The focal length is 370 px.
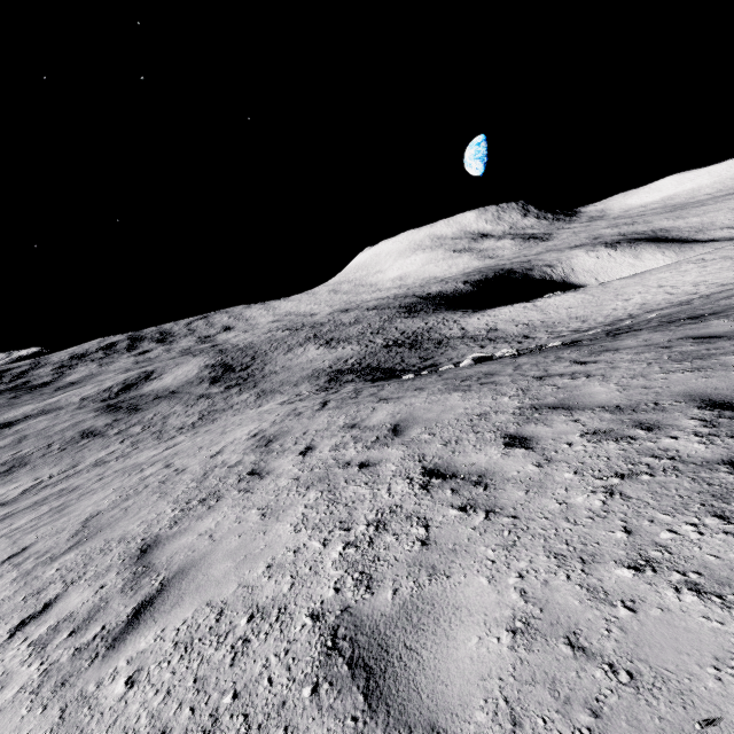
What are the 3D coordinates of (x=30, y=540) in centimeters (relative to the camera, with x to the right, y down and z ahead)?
(-705, 364, 768)

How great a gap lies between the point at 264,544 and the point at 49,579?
3.74 meters

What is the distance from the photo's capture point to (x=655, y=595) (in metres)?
1.83

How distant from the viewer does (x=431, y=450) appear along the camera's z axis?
485cm

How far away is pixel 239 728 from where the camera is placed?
1885 mm

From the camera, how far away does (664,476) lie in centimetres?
277

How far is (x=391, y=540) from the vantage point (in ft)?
10.0

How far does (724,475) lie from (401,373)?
26731 millimetres

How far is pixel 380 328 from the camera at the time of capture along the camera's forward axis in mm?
69375

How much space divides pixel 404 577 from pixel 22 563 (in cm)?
747

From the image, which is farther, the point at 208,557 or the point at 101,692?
the point at 208,557

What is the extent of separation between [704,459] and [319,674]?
3.12 meters

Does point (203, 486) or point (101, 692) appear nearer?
point (101, 692)

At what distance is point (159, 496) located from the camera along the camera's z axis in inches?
298

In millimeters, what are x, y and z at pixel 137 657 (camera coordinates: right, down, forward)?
(-1722, 2177, 2748)

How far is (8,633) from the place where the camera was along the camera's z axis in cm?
396

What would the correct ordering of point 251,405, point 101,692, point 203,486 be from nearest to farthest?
point 101,692, point 203,486, point 251,405

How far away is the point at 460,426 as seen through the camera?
5492 millimetres

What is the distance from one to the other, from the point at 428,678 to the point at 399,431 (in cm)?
443

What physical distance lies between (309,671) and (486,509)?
1.73 m

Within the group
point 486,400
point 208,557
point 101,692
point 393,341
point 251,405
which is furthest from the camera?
point 393,341

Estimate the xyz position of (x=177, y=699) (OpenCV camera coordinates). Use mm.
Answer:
(-1150, 2011, 2223)
